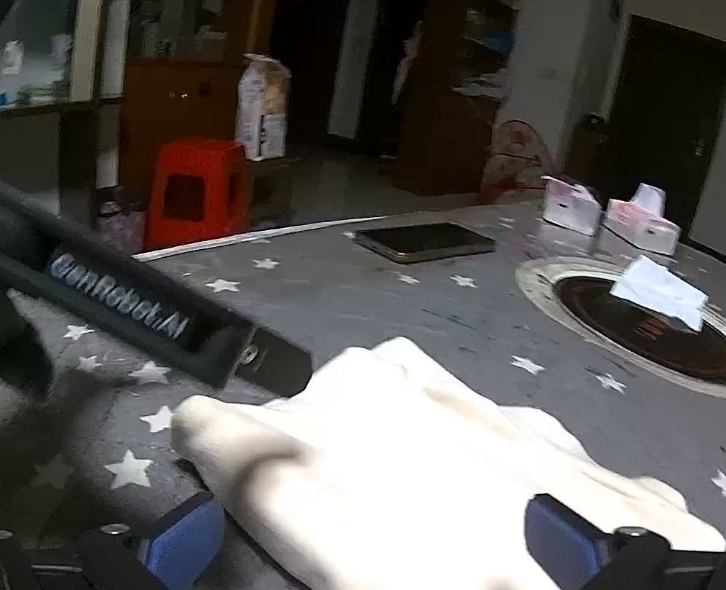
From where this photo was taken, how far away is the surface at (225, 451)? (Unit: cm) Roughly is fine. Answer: The surface at (225, 451) sits about 20 centimeters away.
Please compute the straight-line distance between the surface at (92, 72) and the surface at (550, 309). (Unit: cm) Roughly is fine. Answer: I'd say 159 centimeters.
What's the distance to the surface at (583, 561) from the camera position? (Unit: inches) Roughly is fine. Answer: Depth: 4 inches.
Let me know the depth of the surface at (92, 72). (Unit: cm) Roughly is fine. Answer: 146 centimeters, roughly.
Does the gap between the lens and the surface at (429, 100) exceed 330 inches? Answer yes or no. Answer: no
